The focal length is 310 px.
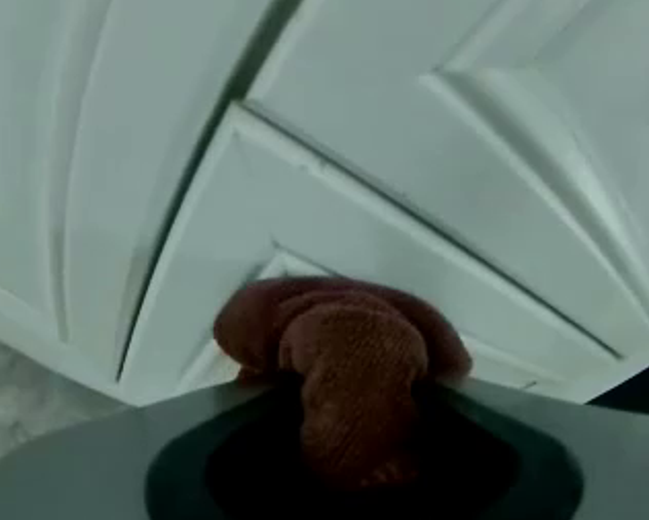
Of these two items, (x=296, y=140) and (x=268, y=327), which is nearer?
(x=296, y=140)

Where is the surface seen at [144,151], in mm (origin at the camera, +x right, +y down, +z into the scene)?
(-47, -27, 71)

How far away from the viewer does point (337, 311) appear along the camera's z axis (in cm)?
8.9

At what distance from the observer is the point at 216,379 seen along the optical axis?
0.163 meters

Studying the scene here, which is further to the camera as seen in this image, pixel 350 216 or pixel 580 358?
pixel 580 358

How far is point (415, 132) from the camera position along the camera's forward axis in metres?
0.064

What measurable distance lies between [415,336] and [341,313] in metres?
0.024

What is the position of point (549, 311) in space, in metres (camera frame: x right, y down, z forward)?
(0.096, 0.024, 0.115)

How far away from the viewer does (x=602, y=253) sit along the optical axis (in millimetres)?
91

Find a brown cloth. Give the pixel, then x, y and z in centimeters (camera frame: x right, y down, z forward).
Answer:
[339,364], at (0.4, 2.8, 8.0)

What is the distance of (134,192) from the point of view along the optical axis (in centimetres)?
8.1

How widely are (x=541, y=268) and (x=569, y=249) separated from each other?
1.2cm

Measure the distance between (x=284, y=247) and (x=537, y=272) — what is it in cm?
8.8

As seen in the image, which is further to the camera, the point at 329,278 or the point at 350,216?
the point at 329,278

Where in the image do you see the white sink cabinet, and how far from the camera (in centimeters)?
(368,9), 4.6 centimeters

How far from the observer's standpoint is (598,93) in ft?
0.177

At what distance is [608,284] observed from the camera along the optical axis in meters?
0.103

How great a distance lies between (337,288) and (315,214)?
27 millimetres

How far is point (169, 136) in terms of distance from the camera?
6.8 centimetres
